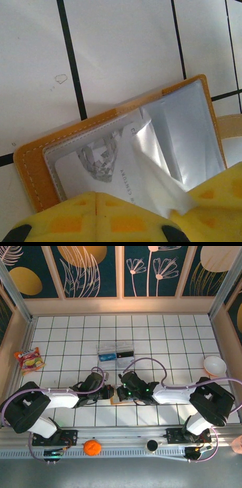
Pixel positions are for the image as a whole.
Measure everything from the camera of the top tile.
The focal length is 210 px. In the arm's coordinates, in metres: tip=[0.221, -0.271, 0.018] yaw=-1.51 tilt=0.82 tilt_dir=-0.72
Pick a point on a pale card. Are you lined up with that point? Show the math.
Pale card: at (81, 171)
Spot straight below the gripper: (81, 198)
Offset right in the picture ≈ -0.002 m
Offset up in the picture ≈ 0.014 m
Picture right, in the arm's axes = (cos(yaw), sin(yaw)) = (cos(-1.51), sin(-1.51)) = (0.061, -0.998)
Picture up, in the arm's axes = (-sin(yaw), cos(yaw)) = (0.998, 0.061)
Move = offset right × picture right + offset up × picture up = -0.002 × (0.061, -0.998) + 0.014 × (0.998, 0.061) = (0.014, 0.003) m
New position = tip + move = (0.221, -0.271) + (0.014, 0.003) = (0.235, -0.268) m
Length of the move = √(0.014² + 0.003²) = 0.014 m
Lined up (within 0.02 m)? 0.014 < 0.02, so yes
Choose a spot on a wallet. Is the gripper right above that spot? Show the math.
Wallet: at (31, 168)
Spot straight below the gripper: (81, 198)
Offset right in the picture ≈ -0.026 m
Offset up in the picture ≈ 0.017 m
Picture right, in the arm's axes = (cos(yaw), sin(yaw)) = (cos(-1.51), sin(-1.51)) = (0.061, -0.998)
Picture up, in the arm's axes = (-sin(yaw), cos(yaw)) = (0.998, 0.061)
Move = offset right × picture right + offset up × picture up = -0.026 × (0.061, -0.998) + 0.017 × (0.998, 0.061) = (0.015, 0.027) m
New position = tip + move = (0.221, -0.271) + (0.015, 0.027) = (0.236, -0.244) m
Length of the move = √(0.015² + 0.027²) = 0.031 m
Lined up (within 0.02 m)? 0.031 ≥ 0.02, so no
